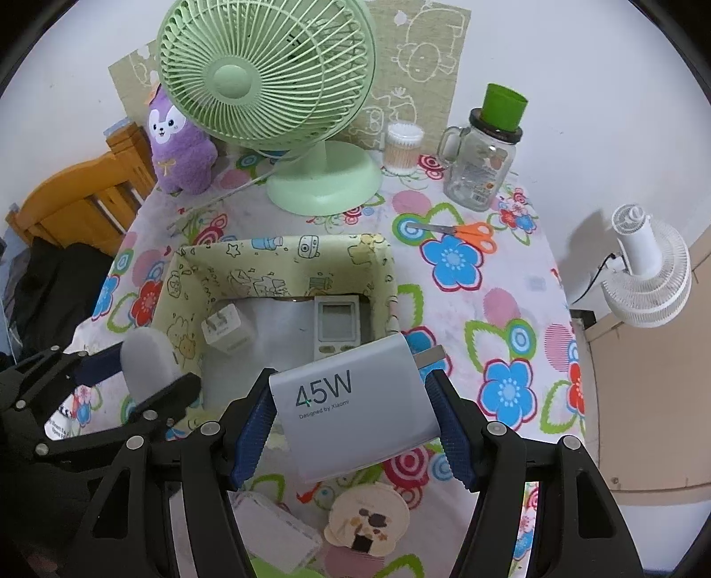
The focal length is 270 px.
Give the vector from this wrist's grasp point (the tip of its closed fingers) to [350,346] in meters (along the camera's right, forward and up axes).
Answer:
(-0.004, 0.115, -0.001)

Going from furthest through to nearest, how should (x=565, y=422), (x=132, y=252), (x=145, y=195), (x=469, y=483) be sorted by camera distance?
1. (x=145, y=195)
2. (x=132, y=252)
3. (x=565, y=422)
4. (x=469, y=483)

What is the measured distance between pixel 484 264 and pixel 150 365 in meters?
0.354

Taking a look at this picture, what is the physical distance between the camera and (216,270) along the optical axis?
0.749 feet

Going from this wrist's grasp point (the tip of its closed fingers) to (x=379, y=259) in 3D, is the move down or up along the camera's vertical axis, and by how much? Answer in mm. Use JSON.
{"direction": "up", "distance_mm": 71}

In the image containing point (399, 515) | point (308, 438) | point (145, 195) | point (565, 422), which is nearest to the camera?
point (308, 438)

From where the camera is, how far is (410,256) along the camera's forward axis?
321 millimetres

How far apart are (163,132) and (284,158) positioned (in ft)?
0.687

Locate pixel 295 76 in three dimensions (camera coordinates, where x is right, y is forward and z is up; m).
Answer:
(-0.043, 0.146, 0.168)

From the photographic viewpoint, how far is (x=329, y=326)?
9.93 inches

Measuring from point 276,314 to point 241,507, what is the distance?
198 mm

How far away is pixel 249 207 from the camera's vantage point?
1.183 ft

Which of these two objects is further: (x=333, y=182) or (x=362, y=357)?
(x=333, y=182)

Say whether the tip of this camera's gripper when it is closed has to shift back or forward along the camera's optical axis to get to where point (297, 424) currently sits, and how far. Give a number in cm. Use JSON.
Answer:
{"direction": "back", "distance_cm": 3.8}

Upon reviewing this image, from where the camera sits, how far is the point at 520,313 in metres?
0.288

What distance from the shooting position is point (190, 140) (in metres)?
0.307

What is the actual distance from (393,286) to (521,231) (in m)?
0.288

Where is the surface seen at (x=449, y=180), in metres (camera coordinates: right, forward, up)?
(0.138, 0.350, 0.178)

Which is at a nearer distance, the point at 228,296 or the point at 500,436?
the point at 500,436

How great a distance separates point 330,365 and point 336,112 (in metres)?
0.215

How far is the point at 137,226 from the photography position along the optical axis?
14.07 inches

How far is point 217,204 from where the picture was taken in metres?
0.367

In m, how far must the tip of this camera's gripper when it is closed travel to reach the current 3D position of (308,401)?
0.039

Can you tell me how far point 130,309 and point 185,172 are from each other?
0.226 meters

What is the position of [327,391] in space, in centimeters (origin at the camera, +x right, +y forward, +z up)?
(-1.0, 9.5, -3.2)

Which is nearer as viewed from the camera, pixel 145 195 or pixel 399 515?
pixel 399 515

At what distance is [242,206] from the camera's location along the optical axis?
36.2 cm
